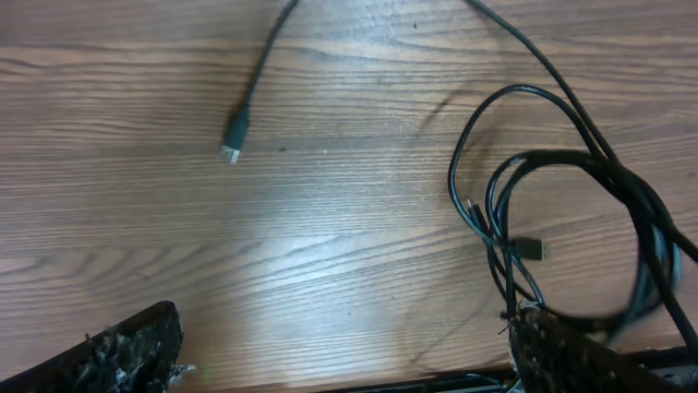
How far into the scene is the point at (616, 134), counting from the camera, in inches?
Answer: 12.6 in
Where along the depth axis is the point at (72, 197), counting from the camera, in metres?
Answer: 0.279 m
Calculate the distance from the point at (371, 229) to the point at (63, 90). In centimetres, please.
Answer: 25.8 cm
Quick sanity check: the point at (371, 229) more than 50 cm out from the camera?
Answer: nope
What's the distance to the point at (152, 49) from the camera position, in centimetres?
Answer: 24.5 cm
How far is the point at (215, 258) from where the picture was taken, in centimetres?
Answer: 31.8 cm
